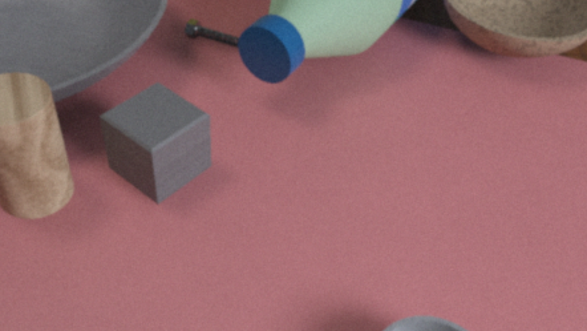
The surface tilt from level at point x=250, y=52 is 90°.
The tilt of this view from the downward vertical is 46°.
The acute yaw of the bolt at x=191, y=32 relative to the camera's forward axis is 71°.
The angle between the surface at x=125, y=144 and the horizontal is 89°.
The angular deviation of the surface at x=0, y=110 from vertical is 90°.
